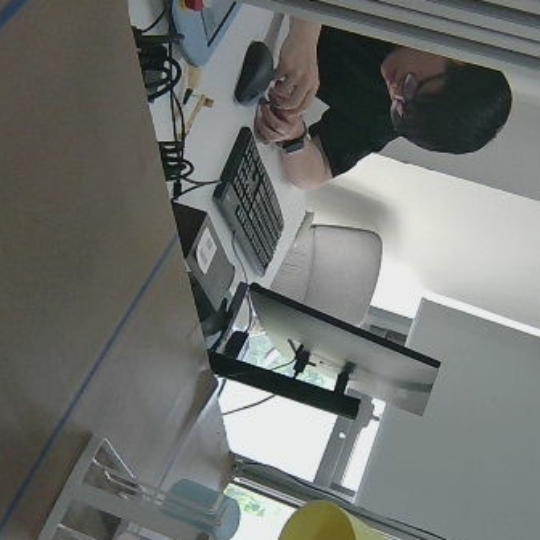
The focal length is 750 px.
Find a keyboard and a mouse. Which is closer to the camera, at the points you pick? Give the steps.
Keyboard: pixel (246, 196), depth ≈ 138.6 cm
Mouse: pixel (256, 71), depth ≈ 122.2 cm
Compare the depths: 122.2 < 138.6
Answer: mouse
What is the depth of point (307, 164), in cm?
165.5
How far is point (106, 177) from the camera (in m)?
0.712
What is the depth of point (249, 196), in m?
1.403
